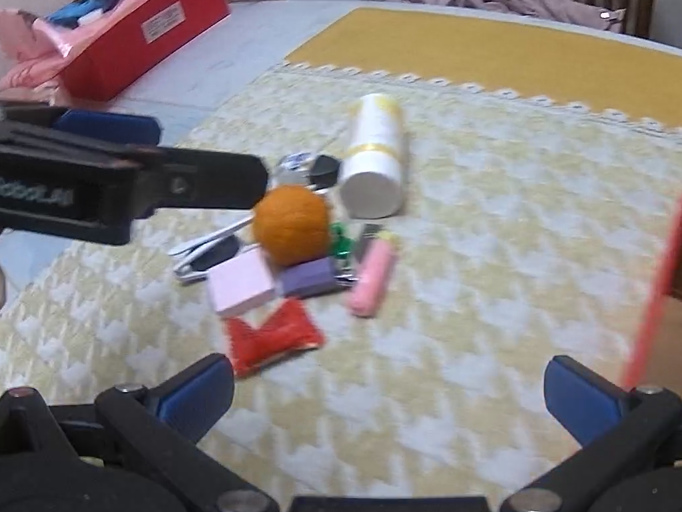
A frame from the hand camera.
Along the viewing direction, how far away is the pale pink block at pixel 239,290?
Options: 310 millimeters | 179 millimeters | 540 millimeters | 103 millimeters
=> 310 millimeters
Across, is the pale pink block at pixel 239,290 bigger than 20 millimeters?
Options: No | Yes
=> Yes
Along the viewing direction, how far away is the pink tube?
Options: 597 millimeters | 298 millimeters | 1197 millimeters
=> 298 millimeters
